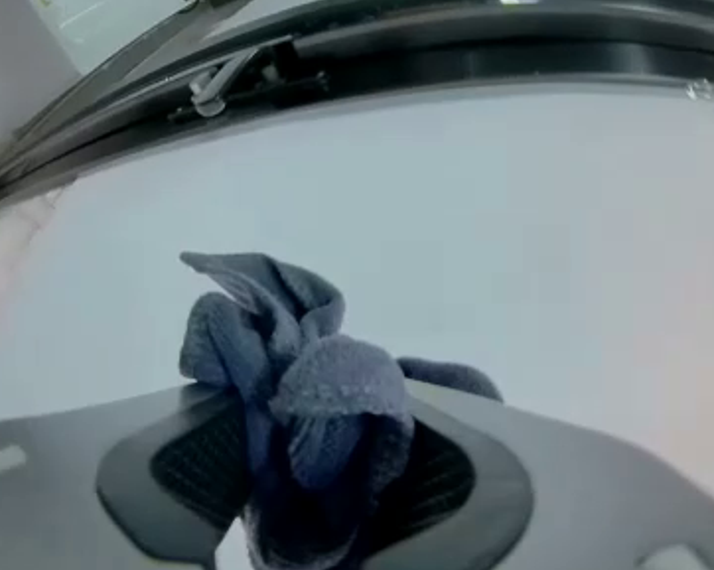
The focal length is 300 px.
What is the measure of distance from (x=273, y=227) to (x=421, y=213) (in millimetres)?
95

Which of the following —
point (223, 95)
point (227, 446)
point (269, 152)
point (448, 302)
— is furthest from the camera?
point (269, 152)

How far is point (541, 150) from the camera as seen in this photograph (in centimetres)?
17.0

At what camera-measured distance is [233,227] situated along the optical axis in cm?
19.4

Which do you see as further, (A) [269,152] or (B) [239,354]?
(A) [269,152]

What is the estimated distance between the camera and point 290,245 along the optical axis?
17.7 cm

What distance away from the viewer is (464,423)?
0.079m

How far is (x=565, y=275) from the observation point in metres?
0.134

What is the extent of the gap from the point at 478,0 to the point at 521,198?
22.6 cm

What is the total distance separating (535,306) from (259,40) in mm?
368

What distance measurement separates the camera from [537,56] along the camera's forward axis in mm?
195

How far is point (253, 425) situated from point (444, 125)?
0.720ft

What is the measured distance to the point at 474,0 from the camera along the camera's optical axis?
0.668ft

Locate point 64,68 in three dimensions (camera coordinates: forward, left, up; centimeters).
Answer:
(38.7, 70.6, 50.1)

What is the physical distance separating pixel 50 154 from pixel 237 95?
19.96 inches

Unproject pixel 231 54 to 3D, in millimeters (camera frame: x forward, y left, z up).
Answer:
(271, 148, 277)

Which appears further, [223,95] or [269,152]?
[269,152]

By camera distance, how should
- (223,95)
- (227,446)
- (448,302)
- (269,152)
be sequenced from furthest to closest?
(269,152) → (223,95) → (448,302) → (227,446)

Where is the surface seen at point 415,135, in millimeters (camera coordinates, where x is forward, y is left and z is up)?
(200, -45, 108)

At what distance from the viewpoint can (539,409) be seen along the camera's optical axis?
0.113 metres

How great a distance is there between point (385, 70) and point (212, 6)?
1.906 metres

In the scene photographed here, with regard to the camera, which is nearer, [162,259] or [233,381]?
[233,381]

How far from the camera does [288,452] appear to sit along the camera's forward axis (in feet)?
0.293
